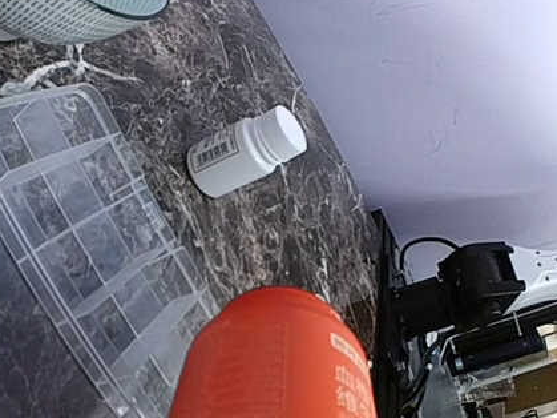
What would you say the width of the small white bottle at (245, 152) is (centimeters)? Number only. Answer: 3.1
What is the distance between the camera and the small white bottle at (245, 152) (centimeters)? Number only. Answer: 23.1
